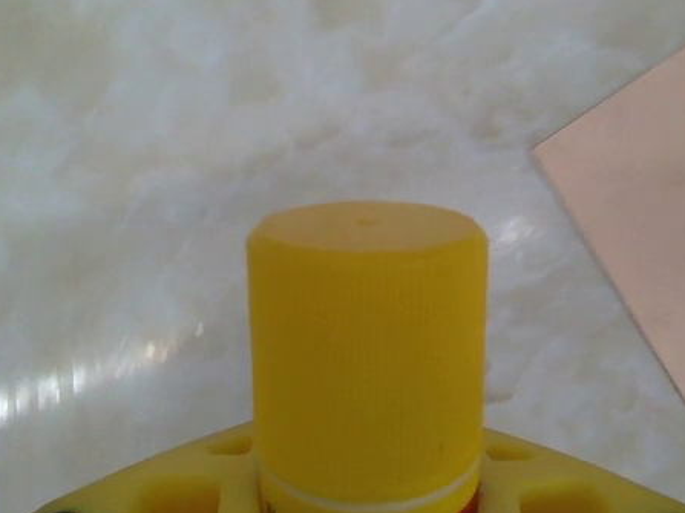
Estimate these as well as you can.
The camera is separated from the spot at pixel 616,319 by 0.259 m.
In this image, the depth of the spot at pixel 607,264 is roughly 0.259 m.
The distance from the camera to the spot at pixel 655,173 comes out to 0.263 m.
From the lens, the spot at pixel 541,281 is about 0.255 m away.
Between the spot at pixel 340,196 and the spot at pixel 511,440, the one that comes first in depth is the spot at pixel 511,440.
The straight-line distance between the spot at pixel 8,103 and the spot at pixel 616,319 is 0.260 m.
